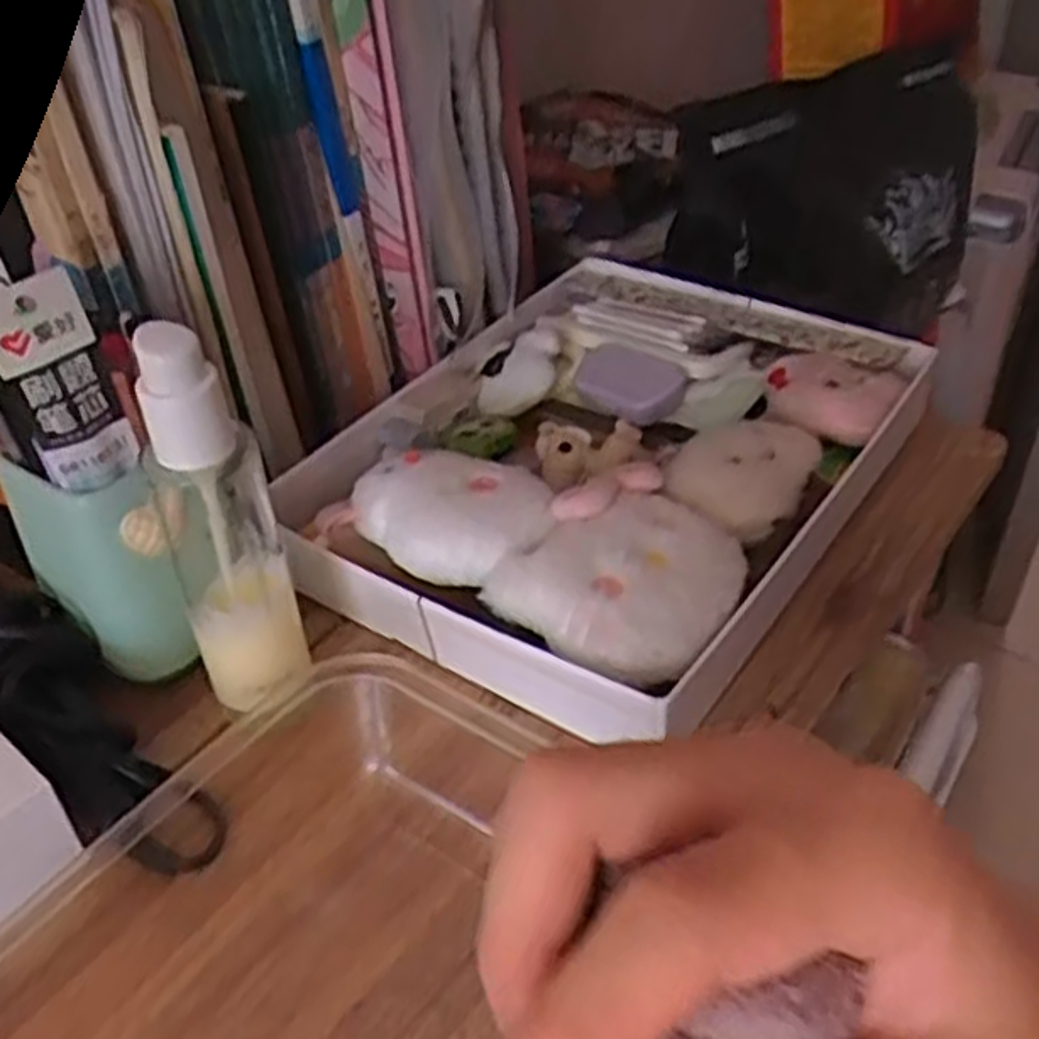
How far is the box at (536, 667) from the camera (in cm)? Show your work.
Opposite edges: (297, 587), (930, 353)
Physical size ≈ 34.1 cm
Size in the image = √((930 - 297)² + (587 - 353)²) = 675 px
Focal length ≈ 1080 px
Distance from the camera = focal length · physical size / size in the image = 1080 · 34.1 / 675 = 54.6 cm
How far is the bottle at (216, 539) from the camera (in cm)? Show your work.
Opposite edges: (149, 319), (245, 712)
Physical size ≈ 15.3 cm
Size in the image = √((245 - 149)² + (712 - 319)²) = 405 px
Distance from the camera = focal length · physical size / size in the image = 1080 · 15.3 / 405 = 40.8 cm
